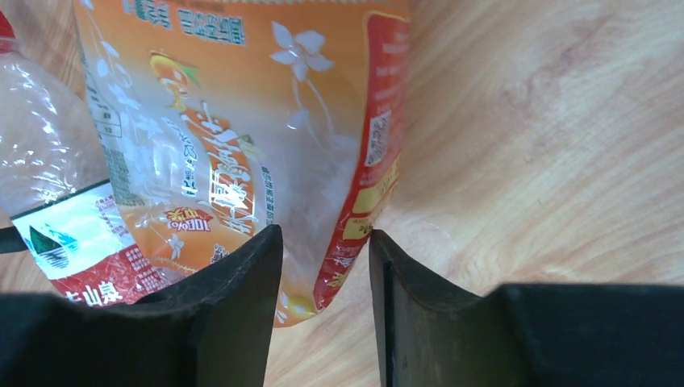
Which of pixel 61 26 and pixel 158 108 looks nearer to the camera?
pixel 158 108

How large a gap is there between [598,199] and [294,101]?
0.411 feet

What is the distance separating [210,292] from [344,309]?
0.432 ft

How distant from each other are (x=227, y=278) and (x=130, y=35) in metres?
0.10

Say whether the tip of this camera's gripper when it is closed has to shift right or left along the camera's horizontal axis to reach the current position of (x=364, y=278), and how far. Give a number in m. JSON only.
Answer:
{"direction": "right", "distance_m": 0.020}

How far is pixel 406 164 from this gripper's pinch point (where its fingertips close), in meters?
0.05

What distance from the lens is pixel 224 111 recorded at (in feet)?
0.40

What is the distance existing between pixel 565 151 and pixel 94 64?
0.19 metres

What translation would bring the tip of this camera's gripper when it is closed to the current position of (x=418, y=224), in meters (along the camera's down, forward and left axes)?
(-0.002, 0.016, -0.044)

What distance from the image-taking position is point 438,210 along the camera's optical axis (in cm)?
16.0

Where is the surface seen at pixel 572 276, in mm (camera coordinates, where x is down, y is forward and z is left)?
(38, 152, -103)

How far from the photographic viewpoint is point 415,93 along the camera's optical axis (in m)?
0.14

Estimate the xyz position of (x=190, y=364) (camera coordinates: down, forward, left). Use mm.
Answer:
(32, 64, 28)

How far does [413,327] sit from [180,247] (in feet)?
0.45

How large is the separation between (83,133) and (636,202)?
0.26 meters

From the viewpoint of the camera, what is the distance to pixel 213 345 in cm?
7.5

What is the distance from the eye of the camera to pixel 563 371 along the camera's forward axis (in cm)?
3.0

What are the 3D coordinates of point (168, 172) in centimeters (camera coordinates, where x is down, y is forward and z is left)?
(-0.8, 15.0, 7.4)

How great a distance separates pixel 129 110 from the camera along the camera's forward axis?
0.476 ft

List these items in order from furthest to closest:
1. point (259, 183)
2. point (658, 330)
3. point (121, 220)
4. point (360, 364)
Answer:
point (360, 364) → point (121, 220) → point (259, 183) → point (658, 330)

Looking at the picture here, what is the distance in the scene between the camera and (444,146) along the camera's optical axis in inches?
5.85

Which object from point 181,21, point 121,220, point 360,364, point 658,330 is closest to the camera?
point 658,330

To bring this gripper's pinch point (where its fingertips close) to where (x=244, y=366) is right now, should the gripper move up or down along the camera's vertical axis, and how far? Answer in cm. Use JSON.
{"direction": "down", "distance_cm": 3.2}

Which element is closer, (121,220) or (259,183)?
(259,183)

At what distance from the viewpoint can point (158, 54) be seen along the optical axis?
4.83 inches

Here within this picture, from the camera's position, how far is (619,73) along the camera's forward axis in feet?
0.40
